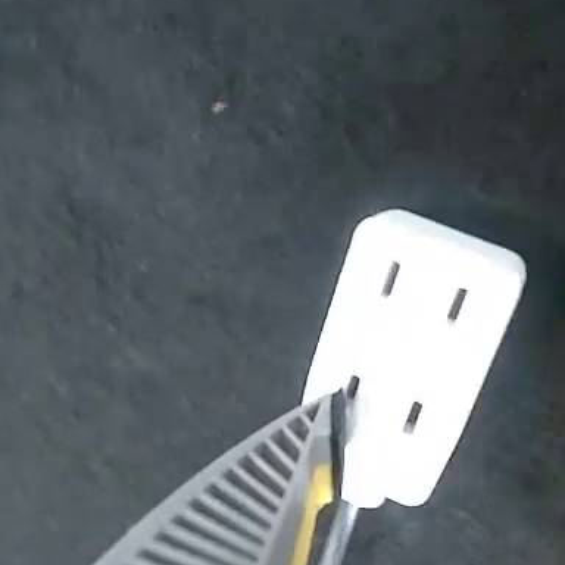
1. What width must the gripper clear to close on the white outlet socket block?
30 millimetres
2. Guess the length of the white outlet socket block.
55 millimetres
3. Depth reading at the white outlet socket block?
118 millimetres
